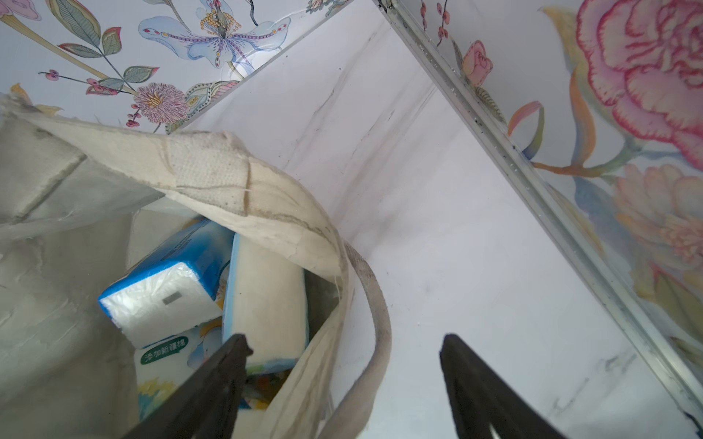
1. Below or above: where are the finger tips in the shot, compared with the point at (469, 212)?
Below.
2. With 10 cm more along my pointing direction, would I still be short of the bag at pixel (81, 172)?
No.
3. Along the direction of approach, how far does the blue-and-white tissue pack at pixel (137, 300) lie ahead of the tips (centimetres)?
9.3 cm.
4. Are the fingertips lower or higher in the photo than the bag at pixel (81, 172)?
Lower.
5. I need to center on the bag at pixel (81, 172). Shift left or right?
Left.
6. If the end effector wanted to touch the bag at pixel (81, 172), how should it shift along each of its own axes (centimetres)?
14.7 cm to the left, 4.4 cm up and 6.7 cm forward.
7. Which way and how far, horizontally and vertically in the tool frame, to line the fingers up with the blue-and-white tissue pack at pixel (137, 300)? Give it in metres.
0.179 m to the left and 0.072 m down.
